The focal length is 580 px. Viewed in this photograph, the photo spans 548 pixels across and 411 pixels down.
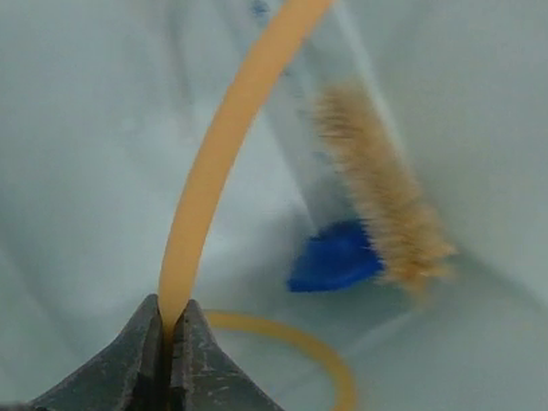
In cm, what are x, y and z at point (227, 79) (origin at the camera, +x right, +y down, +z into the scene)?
(-2.1, -5.5, 25.9)

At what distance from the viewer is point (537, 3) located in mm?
155

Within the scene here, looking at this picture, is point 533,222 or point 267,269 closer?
point 533,222

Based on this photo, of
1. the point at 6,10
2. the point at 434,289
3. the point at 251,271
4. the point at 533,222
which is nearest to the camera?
the point at 533,222

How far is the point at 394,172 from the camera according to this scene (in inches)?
9.34

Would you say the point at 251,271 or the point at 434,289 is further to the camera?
the point at 251,271

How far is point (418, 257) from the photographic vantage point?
0.234 metres

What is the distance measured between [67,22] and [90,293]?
0.120m

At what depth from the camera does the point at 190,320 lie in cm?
11.8

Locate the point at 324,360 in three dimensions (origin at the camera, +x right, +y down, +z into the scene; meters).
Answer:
(0.022, 0.069, 0.260)

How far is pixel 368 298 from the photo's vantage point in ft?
0.901

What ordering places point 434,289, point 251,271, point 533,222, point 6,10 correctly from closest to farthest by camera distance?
point 533,222, point 6,10, point 434,289, point 251,271

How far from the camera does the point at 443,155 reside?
22.2 centimetres

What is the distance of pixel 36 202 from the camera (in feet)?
0.804

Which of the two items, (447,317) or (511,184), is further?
(447,317)

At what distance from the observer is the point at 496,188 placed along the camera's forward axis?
0.206 meters

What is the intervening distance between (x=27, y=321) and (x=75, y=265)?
33mm

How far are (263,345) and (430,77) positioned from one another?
0.466ft

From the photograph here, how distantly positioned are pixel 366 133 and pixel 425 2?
5.9 cm

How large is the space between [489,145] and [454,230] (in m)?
0.051

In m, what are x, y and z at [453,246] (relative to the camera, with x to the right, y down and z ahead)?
(0.071, 0.017, 0.244)

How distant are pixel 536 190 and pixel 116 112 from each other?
164 millimetres

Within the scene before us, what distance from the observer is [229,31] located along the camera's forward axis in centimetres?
25.5
